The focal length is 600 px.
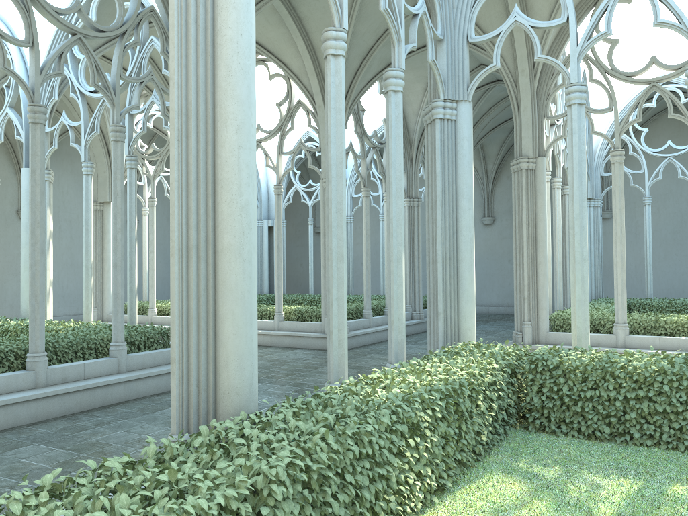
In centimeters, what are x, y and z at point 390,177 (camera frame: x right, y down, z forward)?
(51, -89, 658)

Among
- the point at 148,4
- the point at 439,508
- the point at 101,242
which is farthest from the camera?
the point at 101,242

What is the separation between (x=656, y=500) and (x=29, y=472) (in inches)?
211

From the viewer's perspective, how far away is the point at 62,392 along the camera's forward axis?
7.65 m

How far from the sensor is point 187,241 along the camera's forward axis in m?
3.82

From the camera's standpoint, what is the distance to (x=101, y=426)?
7.11 m

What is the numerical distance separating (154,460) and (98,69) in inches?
286

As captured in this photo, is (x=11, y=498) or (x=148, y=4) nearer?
(x=11, y=498)

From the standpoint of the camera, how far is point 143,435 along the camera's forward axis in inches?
265

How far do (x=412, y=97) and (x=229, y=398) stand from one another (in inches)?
587

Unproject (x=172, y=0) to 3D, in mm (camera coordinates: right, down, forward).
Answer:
(-1102, -1655, 3826)

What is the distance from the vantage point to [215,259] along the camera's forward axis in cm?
388

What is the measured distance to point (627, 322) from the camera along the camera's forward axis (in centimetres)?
1135

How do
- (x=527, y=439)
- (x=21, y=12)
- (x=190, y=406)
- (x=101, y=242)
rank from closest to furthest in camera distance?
(x=190, y=406)
(x=527, y=439)
(x=21, y=12)
(x=101, y=242)

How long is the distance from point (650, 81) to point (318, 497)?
35.1 ft

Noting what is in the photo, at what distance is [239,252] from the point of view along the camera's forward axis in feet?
12.6

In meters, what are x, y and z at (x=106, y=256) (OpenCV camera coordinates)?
(-7.34, -0.05, 18.42)

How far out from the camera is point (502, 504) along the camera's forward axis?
4.42m

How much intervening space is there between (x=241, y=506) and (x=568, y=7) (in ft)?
22.8

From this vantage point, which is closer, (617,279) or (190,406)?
(190,406)

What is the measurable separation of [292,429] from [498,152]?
22.6 metres

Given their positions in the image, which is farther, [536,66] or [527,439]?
[536,66]

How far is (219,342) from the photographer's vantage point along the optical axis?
12.6ft
